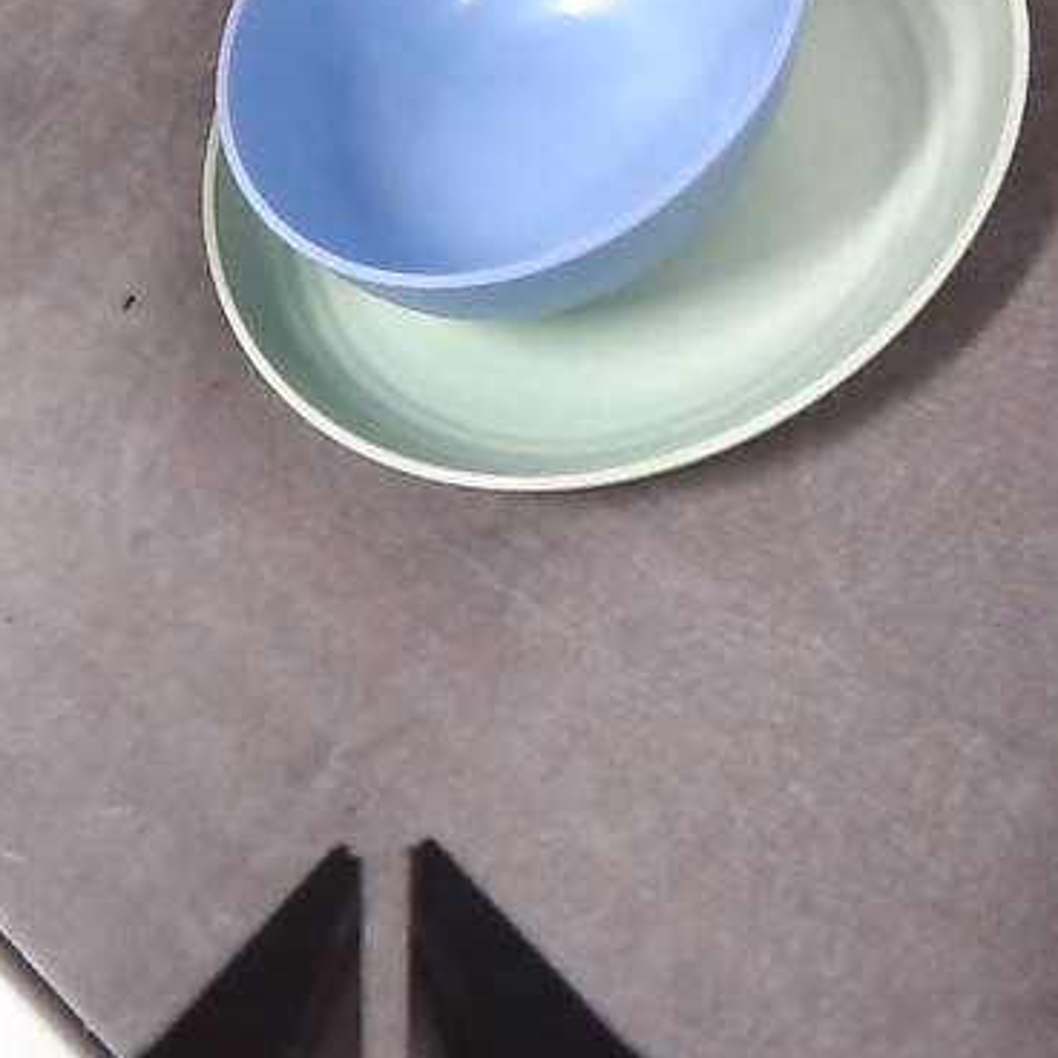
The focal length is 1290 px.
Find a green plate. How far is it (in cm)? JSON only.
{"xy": [869, 185], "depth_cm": 30.4}
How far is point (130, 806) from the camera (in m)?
0.332
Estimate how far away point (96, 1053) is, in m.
0.315
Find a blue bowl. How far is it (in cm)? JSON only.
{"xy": [493, 99], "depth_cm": 35.1}
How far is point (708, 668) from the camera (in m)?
0.290
